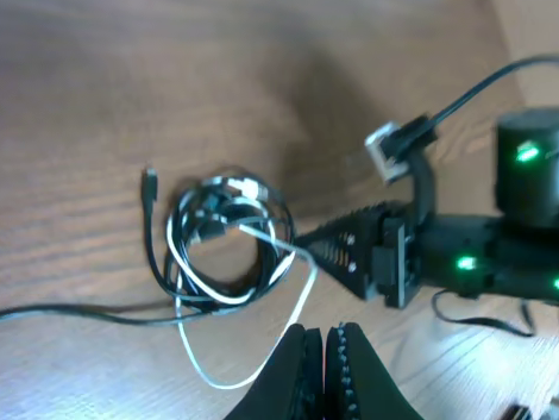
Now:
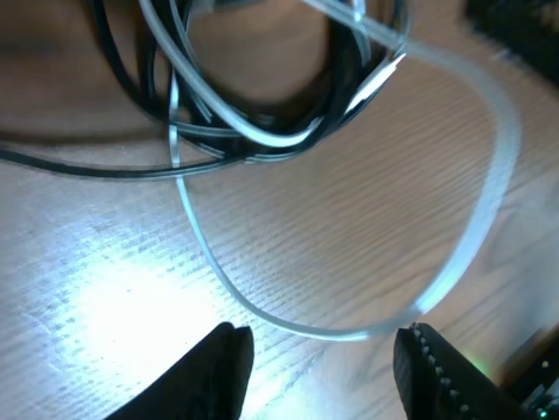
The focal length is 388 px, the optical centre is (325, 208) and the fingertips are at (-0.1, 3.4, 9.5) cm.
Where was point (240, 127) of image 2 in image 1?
[211, 294]
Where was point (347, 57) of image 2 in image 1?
[269, 256]
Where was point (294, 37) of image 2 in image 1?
[239, 249]
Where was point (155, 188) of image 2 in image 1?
[167, 332]
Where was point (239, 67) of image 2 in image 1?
[211, 266]
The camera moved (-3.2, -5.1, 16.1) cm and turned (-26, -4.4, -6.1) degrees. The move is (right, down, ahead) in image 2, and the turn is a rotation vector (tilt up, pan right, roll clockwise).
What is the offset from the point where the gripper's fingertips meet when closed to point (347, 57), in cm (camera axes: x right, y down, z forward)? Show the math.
Same point in image 1: (269, 256)
Lens distortion: small
Without the rotation = (269, 256) rotated by (26, 4.4, 6.1) degrees = (302, 70)
Disparity in x = 302 − 347 = -45 px
Pixels from centre = 302 − 325 = -23 px
Depth = (focal length × move right − pixels from centre × move ahead) / disparity = (388 × (-3.2) − (-23) × 16.1) / (-45) = (-1241.6 − (-370.3)) / (-45) = -871.3 / (-45) = 19.4 cm
Right of the camera = (x − centre x) × depth / focal length = (347 − 325) × 19.4 / 388 = 1.1 cm
Down from the camera = (y − centre y) × depth / focal length = (57 − 208) × 19.4 / 388 = -7.5 cm
Offset = (right, down, depth) − fingertips = (1.1, -7.5, 19.4) − (-0.1, 3.4, 9.5) = (1.2, -10.9, 9.9) cm
Is that point where the fingertips would close? no
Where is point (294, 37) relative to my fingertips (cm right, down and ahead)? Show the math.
Same point in image 1: (239, 249)
Lens distortion: small
Without the rotation = (239, 249) rotated by (26, 4.4, 6.1) degrees = (272, 59)
Disparity in x = 272 − 294 = -22 px
Pixels from centre = 272 − 325 = -53 px
Depth = (focal length × move right − pixels from centre × move ahead) / disparity = (388 × (-3.2) − (-53) × 16.1) / (-22) = (-1241.6 − (-853.3)) / (-22) = -388.3 / (-22) = 17.7 cm
Right of the camera = (x − centre x) × depth / focal length = (294 − 325) × 17.7 / 388 = -1.4 cm
Down from the camera = (y − centre y) × depth / focal length = (37 − 208) × 17.7 / 388 = -7.8 cm
Offset = (right, down, depth) − fingertips = (-1.4, -7.8, 17.7) − (-0.1, 3.4, 9.5) = (-1.3, -11.2, 8.2) cm
Is that point where the fingertips would close? no
